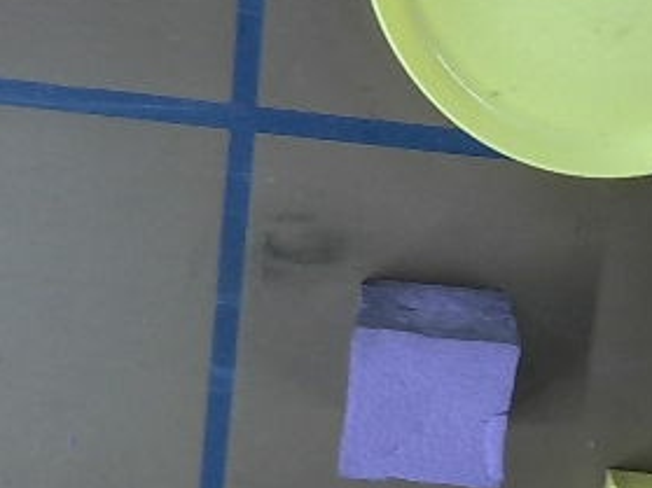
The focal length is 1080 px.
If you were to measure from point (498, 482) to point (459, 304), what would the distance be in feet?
0.234

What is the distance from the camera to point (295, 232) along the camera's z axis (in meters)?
0.441

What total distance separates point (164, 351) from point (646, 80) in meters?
0.223

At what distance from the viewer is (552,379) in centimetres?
44.3

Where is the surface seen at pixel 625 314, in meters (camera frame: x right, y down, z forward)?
(0.123, 0.029, 0.435)

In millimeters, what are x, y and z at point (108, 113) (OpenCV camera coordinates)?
(-84, -51, 438)

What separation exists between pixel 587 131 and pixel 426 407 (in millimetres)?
125

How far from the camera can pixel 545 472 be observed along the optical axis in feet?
1.483

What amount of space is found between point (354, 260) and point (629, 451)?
0.470 ft

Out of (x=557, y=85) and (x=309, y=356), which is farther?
(x=309, y=356)

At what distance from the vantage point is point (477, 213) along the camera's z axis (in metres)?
0.432

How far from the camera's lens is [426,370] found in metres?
0.381

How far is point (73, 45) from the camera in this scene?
43.4 cm

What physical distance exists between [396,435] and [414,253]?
84mm

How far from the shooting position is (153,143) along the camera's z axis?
0.438 meters

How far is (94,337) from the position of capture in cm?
45.7

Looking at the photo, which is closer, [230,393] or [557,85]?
[557,85]

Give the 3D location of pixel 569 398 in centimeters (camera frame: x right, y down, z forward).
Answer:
(10.2, 6.5, 44.4)

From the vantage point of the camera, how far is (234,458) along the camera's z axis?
463mm

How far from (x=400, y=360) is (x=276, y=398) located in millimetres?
91

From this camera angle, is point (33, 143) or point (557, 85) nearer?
point (557, 85)
